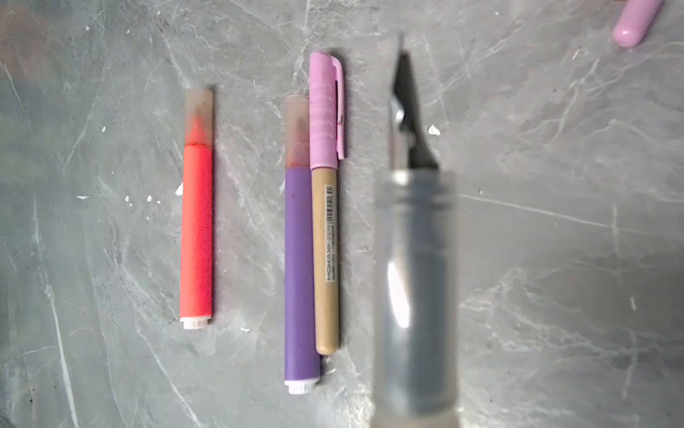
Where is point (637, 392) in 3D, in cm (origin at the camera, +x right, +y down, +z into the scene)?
(9.6, 5.4, 12.9)

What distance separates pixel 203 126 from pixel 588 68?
0.217 m

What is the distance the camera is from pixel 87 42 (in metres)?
0.410

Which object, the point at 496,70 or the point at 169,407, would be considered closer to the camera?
the point at 496,70

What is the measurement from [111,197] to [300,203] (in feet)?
0.648

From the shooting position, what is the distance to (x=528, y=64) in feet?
0.538

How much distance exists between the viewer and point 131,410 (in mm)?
296

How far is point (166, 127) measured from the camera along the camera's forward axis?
318mm

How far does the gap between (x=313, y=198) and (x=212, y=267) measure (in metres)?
0.090

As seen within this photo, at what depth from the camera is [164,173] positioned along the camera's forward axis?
0.310 m

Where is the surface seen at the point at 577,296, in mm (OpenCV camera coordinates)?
(84, 27, 143)

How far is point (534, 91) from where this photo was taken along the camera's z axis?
0.161 m

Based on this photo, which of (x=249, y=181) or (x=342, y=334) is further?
(x=249, y=181)

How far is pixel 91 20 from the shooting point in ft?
1.346

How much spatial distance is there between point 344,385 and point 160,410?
5.41 inches

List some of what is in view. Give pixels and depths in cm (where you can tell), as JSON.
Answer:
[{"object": "pink cap", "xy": [325, 113], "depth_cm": 21.5}, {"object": "red pen", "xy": [198, 234], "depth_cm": 26.3}, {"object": "purple pen", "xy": [301, 268], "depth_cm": 20.9}, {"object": "beige pen", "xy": [415, 301]}]

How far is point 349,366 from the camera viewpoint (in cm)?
19.9

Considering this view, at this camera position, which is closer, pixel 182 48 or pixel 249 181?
pixel 249 181
